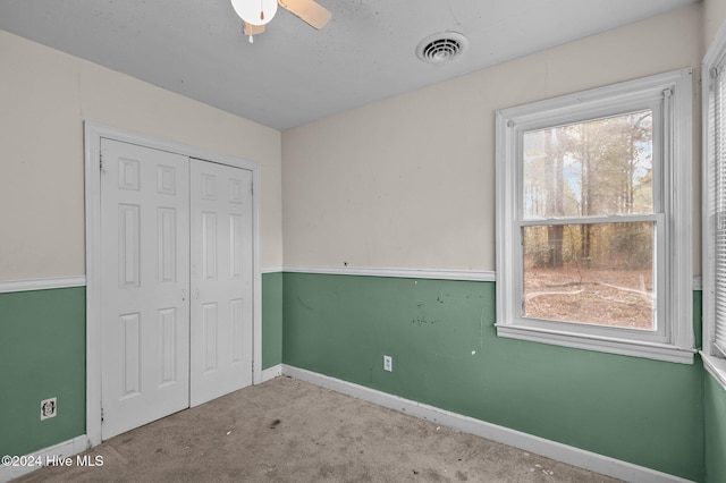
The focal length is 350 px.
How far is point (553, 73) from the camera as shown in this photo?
212cm

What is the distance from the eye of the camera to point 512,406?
225cm

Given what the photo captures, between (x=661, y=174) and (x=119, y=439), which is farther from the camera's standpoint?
(x=119, y=439)

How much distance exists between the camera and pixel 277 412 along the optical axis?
273 centimetres

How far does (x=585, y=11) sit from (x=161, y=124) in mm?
2776

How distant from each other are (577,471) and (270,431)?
1904 millimetres

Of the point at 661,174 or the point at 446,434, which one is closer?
the point at 661,174

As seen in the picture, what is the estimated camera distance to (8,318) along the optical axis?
198cm

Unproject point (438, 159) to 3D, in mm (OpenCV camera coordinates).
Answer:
(542, -591, 2545)

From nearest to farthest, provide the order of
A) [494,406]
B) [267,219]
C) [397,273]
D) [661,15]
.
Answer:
[661,15] → [494,406] → [397,273] → [267,219]

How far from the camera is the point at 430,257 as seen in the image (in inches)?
102

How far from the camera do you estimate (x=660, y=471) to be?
1832mm

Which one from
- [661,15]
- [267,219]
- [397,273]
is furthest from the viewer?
[267,219]

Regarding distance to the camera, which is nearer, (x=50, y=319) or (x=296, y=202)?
(x=50, y=319)

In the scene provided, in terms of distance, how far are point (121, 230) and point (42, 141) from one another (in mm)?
661

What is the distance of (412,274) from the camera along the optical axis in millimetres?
2674

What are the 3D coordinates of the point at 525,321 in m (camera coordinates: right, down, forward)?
(1.04, 0.51, 2.26)

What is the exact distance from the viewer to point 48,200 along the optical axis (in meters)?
2.12

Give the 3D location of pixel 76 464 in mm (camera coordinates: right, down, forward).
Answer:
(-1686, 1312, 2086)

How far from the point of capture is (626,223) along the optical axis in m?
1.95

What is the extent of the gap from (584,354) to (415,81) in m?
2.05

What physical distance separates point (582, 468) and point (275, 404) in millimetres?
2131

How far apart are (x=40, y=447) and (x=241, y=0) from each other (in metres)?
2.62
